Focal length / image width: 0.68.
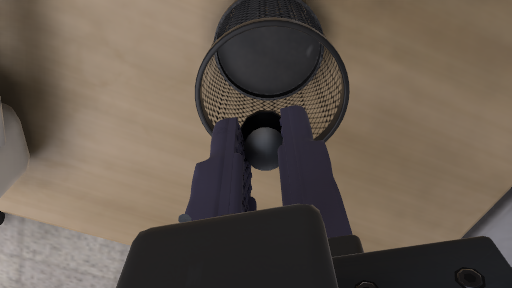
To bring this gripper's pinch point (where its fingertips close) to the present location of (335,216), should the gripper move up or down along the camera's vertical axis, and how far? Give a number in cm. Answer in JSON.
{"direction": "down", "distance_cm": 2.1}

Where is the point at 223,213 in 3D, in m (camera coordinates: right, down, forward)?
(-0.010, 0.020, 0.104)

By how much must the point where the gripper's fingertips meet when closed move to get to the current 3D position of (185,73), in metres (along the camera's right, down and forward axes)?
(-0.060, -0.054, 0.125)

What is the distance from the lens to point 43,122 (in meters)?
0.308

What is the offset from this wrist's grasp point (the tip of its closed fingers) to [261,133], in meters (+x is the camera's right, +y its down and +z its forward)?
(-0.002, -0.002, -0.012)

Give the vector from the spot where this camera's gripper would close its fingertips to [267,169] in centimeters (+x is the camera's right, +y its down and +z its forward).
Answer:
(0.1, 1.3, -0.9)

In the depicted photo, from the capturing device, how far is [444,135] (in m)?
0.310

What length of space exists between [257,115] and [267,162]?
1.03 inches

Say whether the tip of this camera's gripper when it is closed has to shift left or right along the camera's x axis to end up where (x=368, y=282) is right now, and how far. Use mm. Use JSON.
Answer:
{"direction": "right", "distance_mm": 17}

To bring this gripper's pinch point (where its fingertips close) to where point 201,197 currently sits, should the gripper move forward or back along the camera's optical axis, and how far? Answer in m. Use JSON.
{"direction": "back", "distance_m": 0.047}

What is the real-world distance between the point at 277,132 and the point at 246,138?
22 millimetres

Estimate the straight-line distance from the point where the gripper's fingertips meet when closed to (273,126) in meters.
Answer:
0.009

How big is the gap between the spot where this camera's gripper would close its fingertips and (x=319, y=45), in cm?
13.7

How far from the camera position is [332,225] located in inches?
3.56

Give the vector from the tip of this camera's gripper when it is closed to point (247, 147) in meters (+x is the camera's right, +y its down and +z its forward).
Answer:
(-0.007, 0.004, -0.011)

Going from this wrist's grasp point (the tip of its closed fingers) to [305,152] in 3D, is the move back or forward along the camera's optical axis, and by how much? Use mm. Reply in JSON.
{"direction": "back", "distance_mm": 40}

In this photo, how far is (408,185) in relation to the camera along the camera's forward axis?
1.115 feet

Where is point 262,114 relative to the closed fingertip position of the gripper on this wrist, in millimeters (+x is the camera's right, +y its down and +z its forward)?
(-1, -11, 2)

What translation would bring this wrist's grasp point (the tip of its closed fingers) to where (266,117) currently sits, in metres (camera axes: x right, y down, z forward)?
(0.001, -0.010, 0.003)
